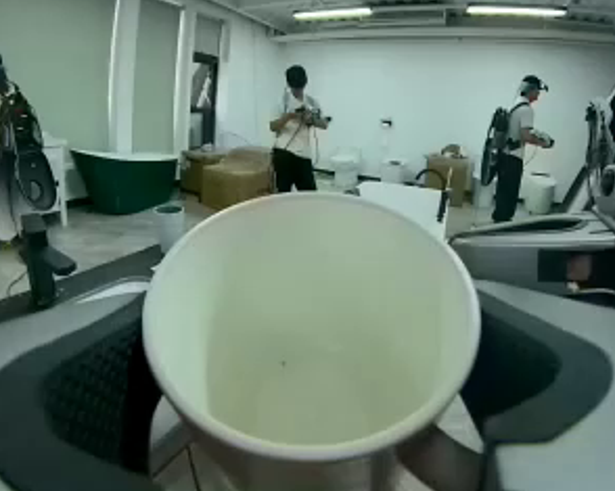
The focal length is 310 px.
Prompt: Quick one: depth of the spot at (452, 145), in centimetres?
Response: 428.0 cm

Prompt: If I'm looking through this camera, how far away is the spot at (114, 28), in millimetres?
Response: 2513 mm

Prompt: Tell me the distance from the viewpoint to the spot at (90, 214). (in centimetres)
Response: 277.6 cm

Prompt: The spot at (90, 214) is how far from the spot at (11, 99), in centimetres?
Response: 143.2 cm

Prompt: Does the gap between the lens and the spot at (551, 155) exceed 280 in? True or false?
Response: False

